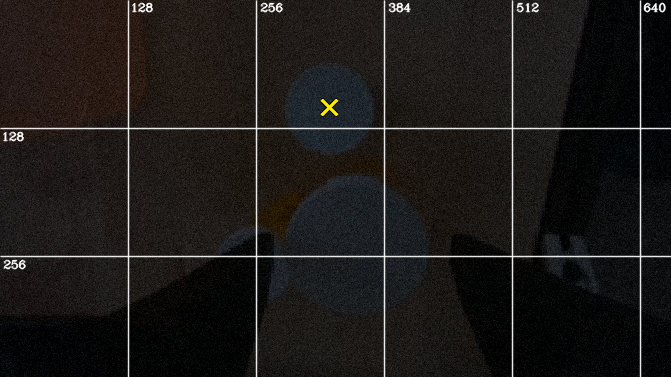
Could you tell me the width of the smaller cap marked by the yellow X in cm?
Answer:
2.6
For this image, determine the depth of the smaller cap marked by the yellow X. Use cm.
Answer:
10.2
